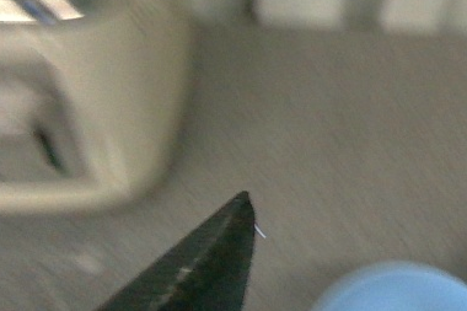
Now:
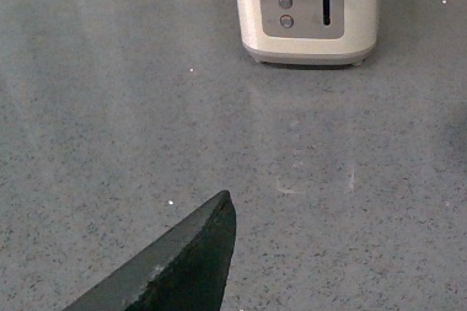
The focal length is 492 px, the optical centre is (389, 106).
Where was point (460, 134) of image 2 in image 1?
out of view
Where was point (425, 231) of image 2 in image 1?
out of view
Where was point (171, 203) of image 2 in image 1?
out of view
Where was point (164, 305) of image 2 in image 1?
on the gripper
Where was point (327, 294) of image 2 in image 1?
out of view
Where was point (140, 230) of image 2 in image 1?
out of view
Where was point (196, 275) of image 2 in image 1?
on the gripper
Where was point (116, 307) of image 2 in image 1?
on the gripper
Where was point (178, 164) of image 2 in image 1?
out of view
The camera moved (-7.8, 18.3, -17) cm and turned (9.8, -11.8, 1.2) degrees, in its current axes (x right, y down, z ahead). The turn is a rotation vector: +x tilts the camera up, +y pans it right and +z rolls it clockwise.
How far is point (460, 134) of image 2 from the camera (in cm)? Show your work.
In image 1: out of view, so can't triangulate
Estimated depth: about 45.1 cm
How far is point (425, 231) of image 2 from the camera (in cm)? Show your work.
In image 1: out of view, so can't triangulate
Estimated depth: about 34.9 cm
